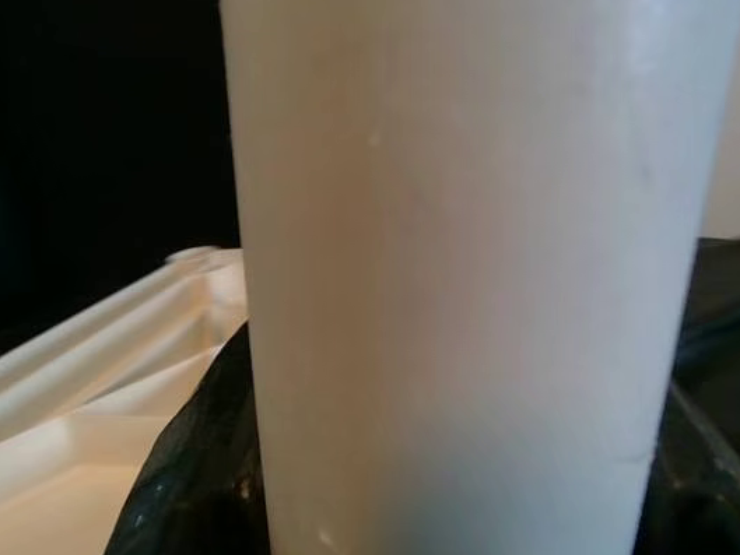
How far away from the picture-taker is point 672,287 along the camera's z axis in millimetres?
56

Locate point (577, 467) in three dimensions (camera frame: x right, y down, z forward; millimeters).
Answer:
(20, 18, 54)

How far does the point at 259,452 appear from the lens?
0.062 m

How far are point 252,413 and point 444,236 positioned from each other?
0.032 m

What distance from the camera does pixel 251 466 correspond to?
61 millimetres

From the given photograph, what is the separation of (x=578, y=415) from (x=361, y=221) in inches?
1.08

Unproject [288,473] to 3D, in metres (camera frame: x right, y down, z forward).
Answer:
(-0.008, 0.020, 0.059)

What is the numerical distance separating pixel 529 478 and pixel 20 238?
915mm

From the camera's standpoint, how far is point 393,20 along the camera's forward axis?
0.151 ft

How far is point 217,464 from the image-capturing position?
6.1cm

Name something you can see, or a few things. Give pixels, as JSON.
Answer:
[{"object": "leg", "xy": [479, 270]}]

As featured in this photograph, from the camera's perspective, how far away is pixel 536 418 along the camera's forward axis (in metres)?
0.053

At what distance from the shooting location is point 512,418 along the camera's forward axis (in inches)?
2.09

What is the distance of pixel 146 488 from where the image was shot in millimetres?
61

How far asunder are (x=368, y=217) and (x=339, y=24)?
17 mm
